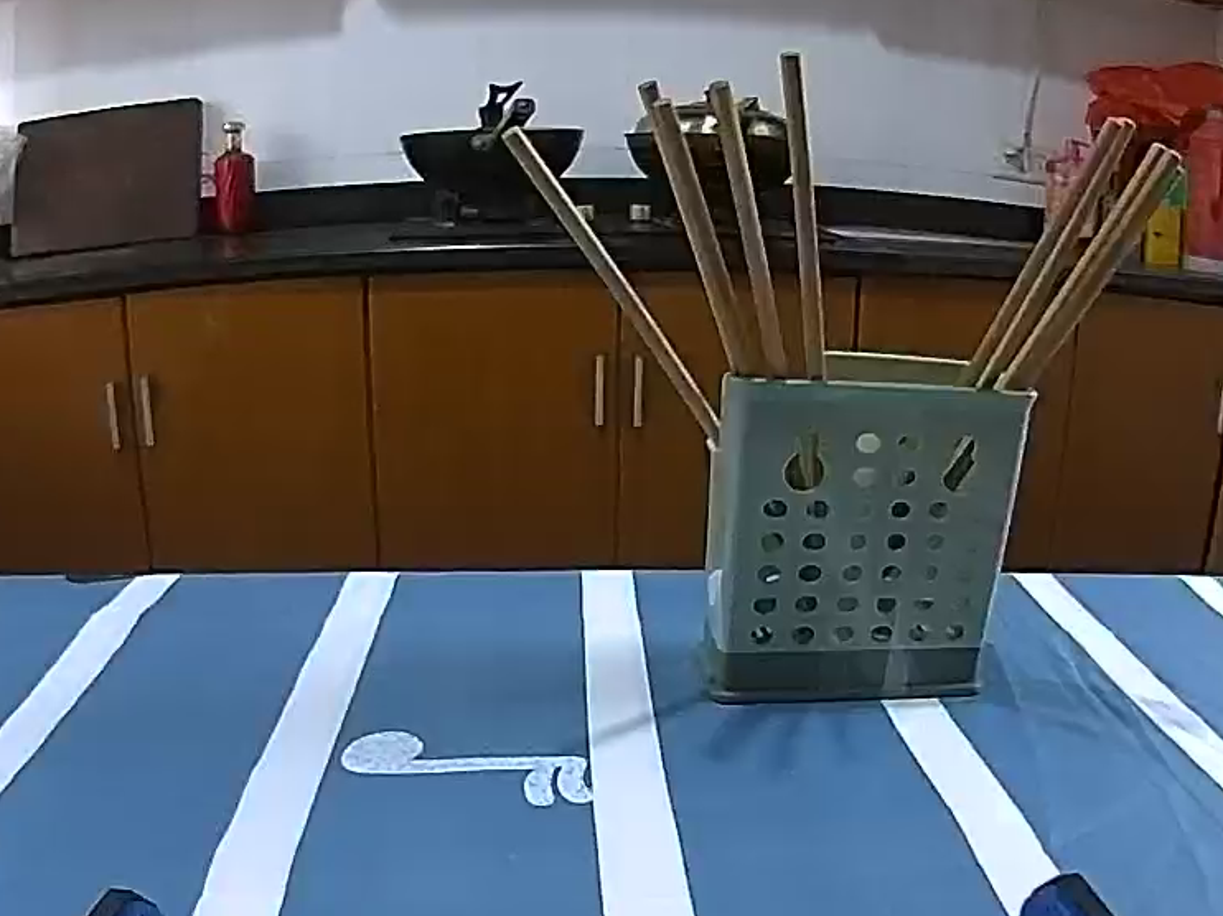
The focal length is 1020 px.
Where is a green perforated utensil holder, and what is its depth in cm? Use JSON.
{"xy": [859, 501], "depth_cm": 40.9}
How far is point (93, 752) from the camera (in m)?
0.384
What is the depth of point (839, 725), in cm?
42.3
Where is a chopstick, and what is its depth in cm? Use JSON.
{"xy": [666, 121], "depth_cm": 32.7}
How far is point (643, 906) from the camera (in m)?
0.314
